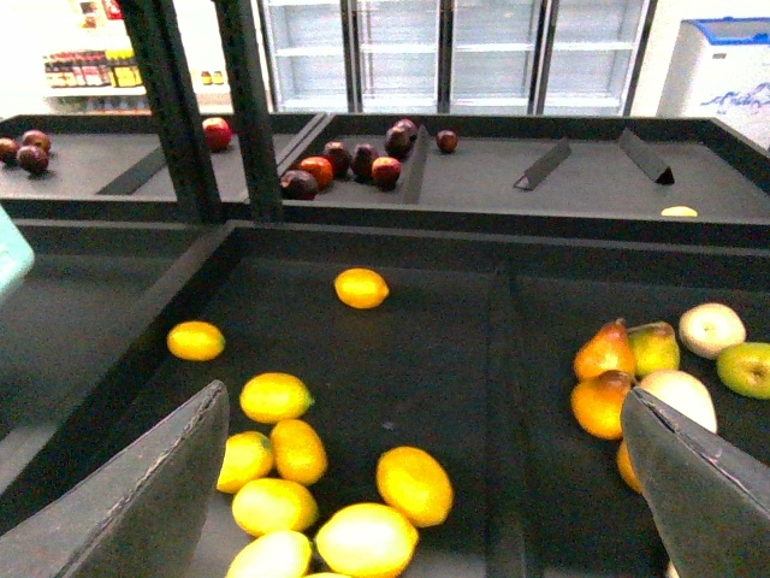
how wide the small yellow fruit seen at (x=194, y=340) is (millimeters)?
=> 79 millimeters
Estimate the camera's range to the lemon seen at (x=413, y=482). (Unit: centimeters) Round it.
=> 48 centimeters
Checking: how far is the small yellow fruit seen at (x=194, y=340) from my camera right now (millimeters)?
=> 691 millimeters
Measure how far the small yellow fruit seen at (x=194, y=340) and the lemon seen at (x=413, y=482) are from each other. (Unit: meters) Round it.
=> 0.39 meters
